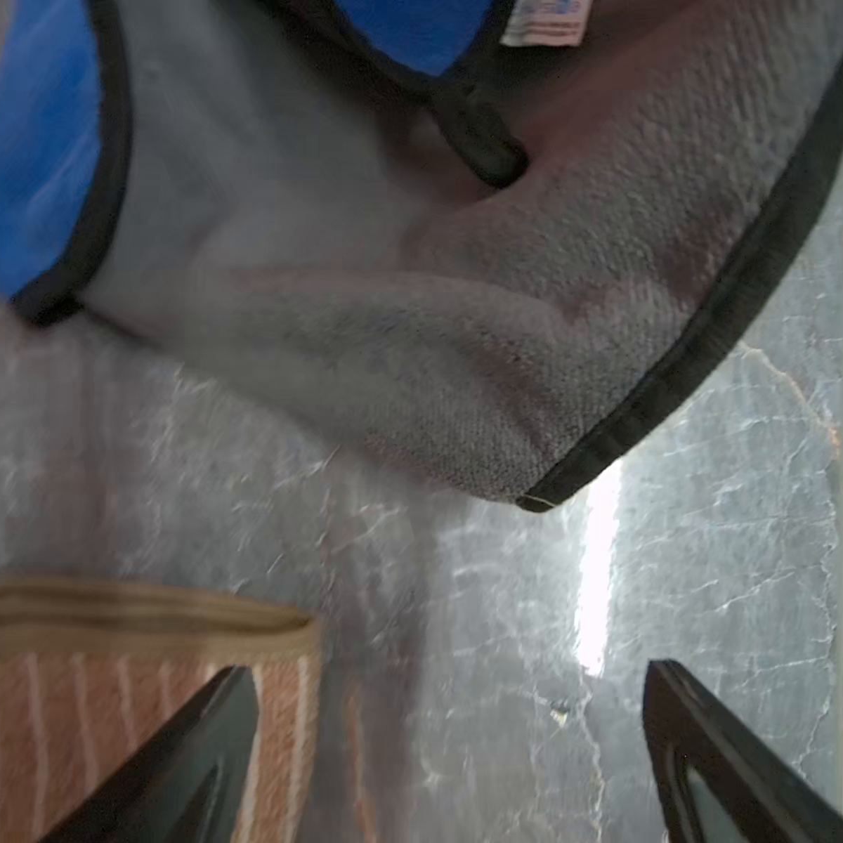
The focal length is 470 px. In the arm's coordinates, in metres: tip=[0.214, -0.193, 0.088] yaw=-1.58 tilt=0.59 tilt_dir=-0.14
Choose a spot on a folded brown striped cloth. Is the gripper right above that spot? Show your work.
Folded brown striped cloth: at (72, 701)
Spot straight below the gripper: (431, 589)
Offset right in the picture ~ -0.109 m
Offset up in the picture ~ -0.023 m
Picture right, in the arm's axes = (cos(yaw), sin(yaw)) = (cos(-1.58), sin(-1.58)) = (-0.009, -1.000)
Picture up, in the arm's axes = (-sin(yaw), cos(yaw)) = (1.000, -0.009)
Move = offset right * picture right + offset up * picture up = -0.109 * (-0.009, -1.000) + (-0.023) * (1.000, -0.009) = (-0.022, 0.109) m
Goal = tip + move = (0.214, -0.193) + (-0.022, 0.109) = (0.192, -0.084) m
Length of the move = sqrt((-0.022)**2 + 0.109**2) = 0.111 m
Lined up (within 0.02 m)? 0.111 >= 0.02, so no
